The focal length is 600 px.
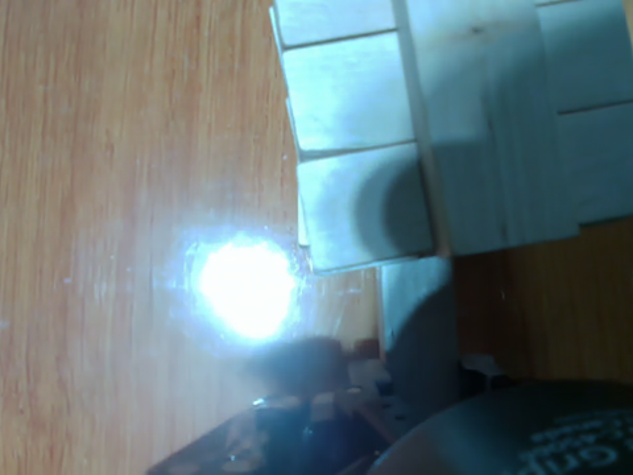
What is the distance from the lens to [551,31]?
13.0 cm

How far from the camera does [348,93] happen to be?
0.135 m

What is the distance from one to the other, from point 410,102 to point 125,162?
151 mm

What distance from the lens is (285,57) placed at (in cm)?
13.6

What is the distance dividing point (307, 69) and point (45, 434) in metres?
0.193

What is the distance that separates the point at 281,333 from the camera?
245 mm

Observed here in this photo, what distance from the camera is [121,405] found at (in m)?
0.244

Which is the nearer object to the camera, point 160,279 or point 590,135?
point 590,135

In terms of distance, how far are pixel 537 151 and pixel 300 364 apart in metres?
0.151

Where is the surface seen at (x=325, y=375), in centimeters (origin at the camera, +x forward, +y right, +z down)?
(24.4, 0.4, 5.7)

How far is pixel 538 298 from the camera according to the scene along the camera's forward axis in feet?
0.805

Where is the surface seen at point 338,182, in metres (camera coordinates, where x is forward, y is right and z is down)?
(0.135, 0.005, -0.012)

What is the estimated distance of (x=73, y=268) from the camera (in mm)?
245

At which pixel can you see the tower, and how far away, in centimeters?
(466, 119), 12.1 centimeters

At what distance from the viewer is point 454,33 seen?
0.121 m

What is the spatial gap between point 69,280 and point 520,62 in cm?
19.6

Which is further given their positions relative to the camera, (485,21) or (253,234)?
(253,234)

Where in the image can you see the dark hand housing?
(520,429)

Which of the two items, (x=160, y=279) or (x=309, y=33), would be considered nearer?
(x=309, y=33)
